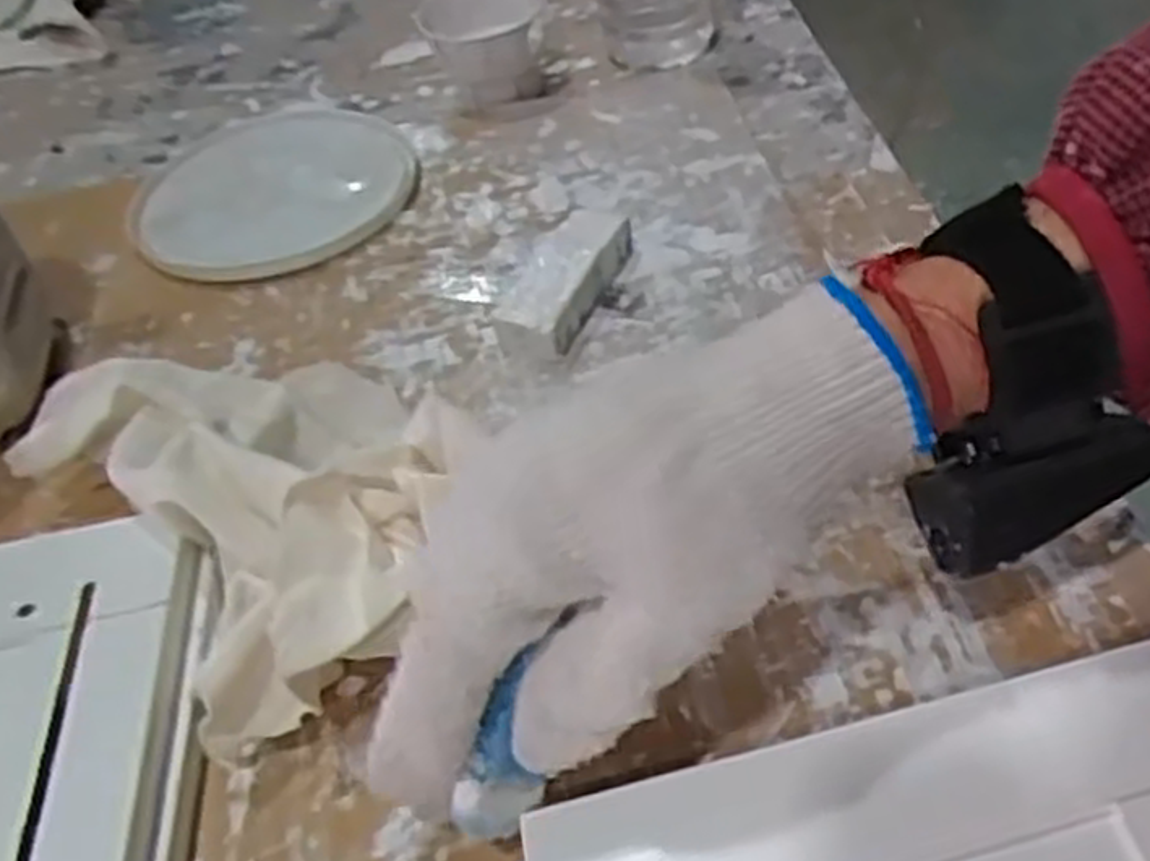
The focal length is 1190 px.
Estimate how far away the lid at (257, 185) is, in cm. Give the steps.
Edge pixels: (131, 230), (417, 160)
True size ~ 13.7 cm
Size in the image = sqrt((417 - 131)**2 + (230 - 160)**2) = 294 px
Distance = focal length * true size / size in the image = 1190 * 13.7 / 294 = 55.5 cm
